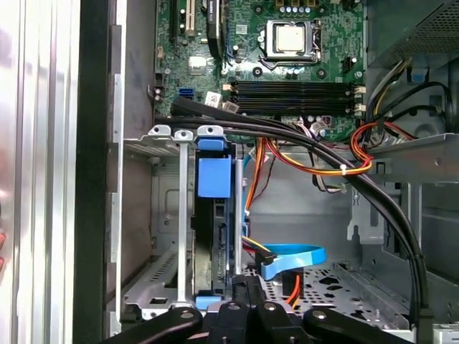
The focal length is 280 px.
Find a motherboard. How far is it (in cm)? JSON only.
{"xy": [282, 60], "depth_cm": 33.3}
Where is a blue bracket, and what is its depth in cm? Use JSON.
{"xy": [294, 256], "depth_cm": 16.1}
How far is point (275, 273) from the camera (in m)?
0.15
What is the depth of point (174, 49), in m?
0.33
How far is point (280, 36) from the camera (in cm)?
33.0
